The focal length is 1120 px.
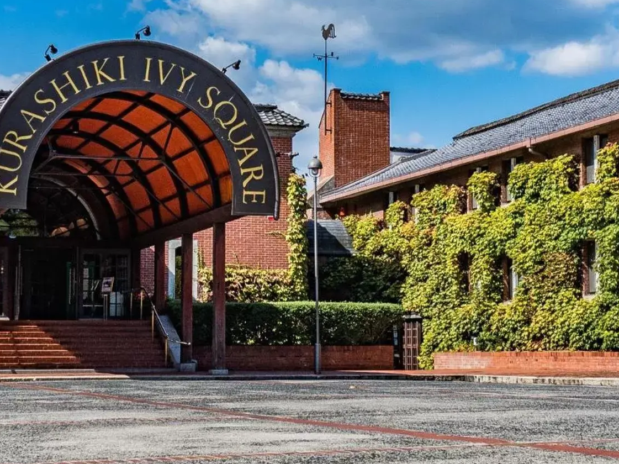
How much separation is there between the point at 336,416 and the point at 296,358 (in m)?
21.3

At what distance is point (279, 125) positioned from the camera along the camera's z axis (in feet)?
131

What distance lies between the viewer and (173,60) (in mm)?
23839

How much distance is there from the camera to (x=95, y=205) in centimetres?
3566

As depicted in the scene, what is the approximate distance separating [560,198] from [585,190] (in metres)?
1.03

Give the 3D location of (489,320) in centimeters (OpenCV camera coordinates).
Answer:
(536, 262, 3340)

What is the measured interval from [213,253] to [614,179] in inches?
419

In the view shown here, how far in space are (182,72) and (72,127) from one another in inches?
200

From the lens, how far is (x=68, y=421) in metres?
11.0

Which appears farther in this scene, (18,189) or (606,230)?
(606,230)

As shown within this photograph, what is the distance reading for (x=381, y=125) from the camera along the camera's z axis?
51.8 meters

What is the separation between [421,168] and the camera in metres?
37.8

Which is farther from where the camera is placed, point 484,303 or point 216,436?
point 484,303

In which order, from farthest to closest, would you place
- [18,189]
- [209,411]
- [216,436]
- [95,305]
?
[95,305] → [18,189] → [209,411] → [216,436]

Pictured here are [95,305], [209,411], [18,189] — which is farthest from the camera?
[95,305]

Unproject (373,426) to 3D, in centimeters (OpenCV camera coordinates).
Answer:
(57, 173, 1003)

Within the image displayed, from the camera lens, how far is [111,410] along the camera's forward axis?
12.6 metres

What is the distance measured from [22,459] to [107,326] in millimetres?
22803

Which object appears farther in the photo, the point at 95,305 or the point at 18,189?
the point at 95,305

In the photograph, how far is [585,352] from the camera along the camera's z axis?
2918cm

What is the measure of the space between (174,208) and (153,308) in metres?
2.71

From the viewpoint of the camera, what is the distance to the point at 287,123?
131 feet

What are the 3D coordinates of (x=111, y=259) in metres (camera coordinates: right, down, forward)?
(-6.16, 0.85, 35.18)
